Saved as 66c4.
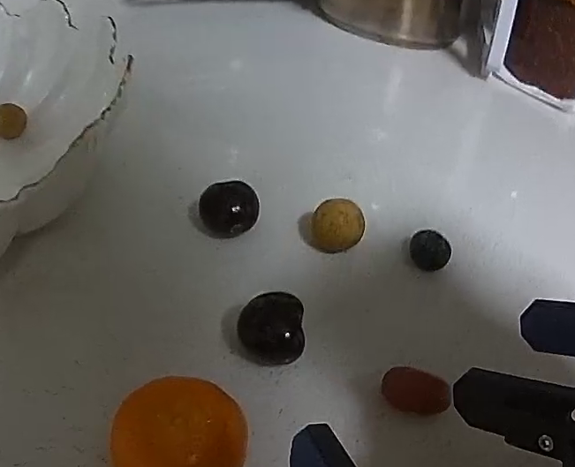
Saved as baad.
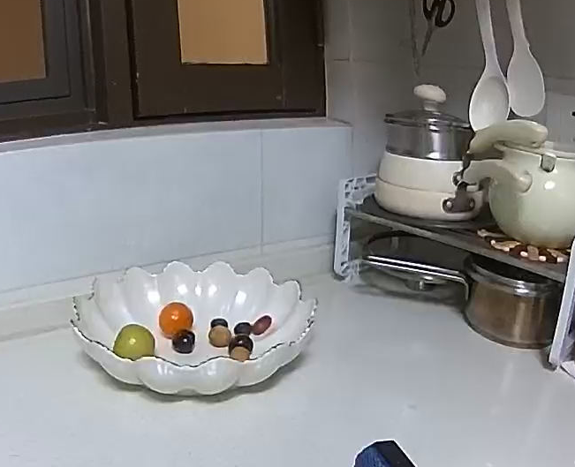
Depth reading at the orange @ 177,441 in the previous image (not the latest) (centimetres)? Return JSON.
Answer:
{"answer_cm": 15.3}
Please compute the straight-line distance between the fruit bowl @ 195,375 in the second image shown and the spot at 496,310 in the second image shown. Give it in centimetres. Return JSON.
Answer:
{"answer_cm": 42.8}
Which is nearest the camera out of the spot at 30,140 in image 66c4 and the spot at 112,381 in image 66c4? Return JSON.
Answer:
{"answer": "spot at 112,381 in image 66c4"}
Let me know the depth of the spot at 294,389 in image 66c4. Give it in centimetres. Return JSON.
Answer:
{"answer_cm": 21.1}
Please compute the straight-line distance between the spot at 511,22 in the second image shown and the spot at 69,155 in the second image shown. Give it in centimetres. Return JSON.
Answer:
{"answer_cm": 63.8}
